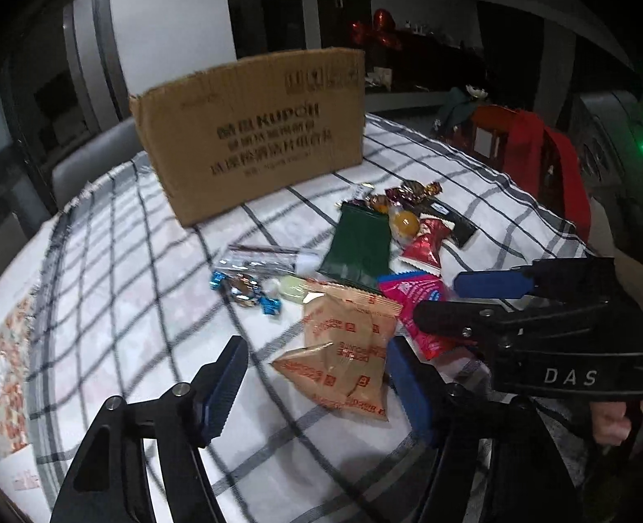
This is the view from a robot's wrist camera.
### Say the depth of the open cardboard box seen at column 254, row 130. Roughly is fine. Tell me briefly.
21 centimetres from the camera.

### Estimate how far from the lens the tan snack packet seen at column 345, row 353 is. Roughly is fine. Tell me briefly.
Roughly 12 centimetres.

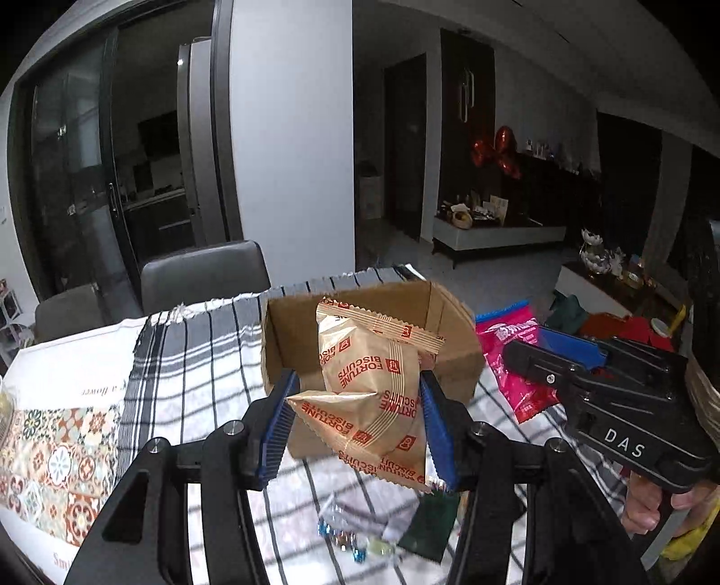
### Say the depth of the dark green wrapper seen at column 429, row 524. Roughly is fine. Tell me briefly.
22 centimetres from the camera.

### Estimate how far from the lens the point at column 379, row 339 is. Roughly is fine. Tell me briefly.
Roughly 11 centimetres.

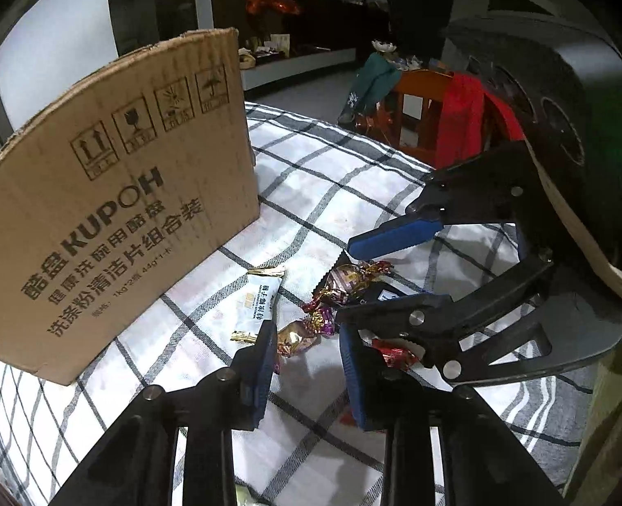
### Say the depth of the point at column 187, row 402. Roughly is fine. Tell me briefly.
6 centimetres from the camera.

### Estimate how far from the lens the gold twist candy seen at column 296, row 339 is. Roughly is fine. Tell me briefly.
Roughly 14 centimetres.

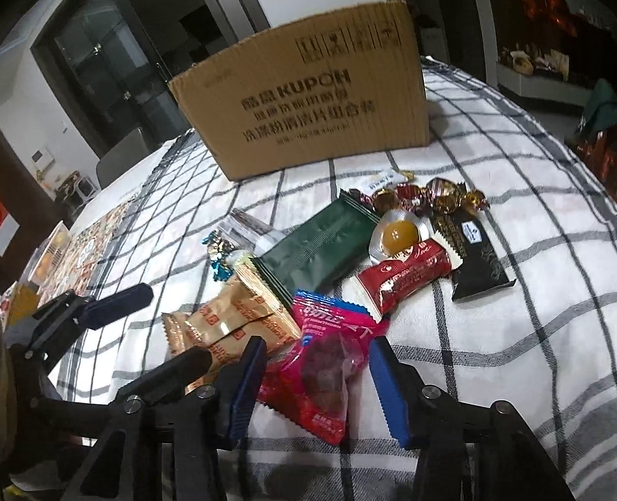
### Say the depth of the black bar seen at column 475, row 256. Roughly is fine. Tell me briefly.
13 centimetres from the camera.

### Estimate how far from the lens the dark green packet seen at column 318, row 247 is. Roughly is fine. Tell me briefly.
Roughly 17 centimetres.

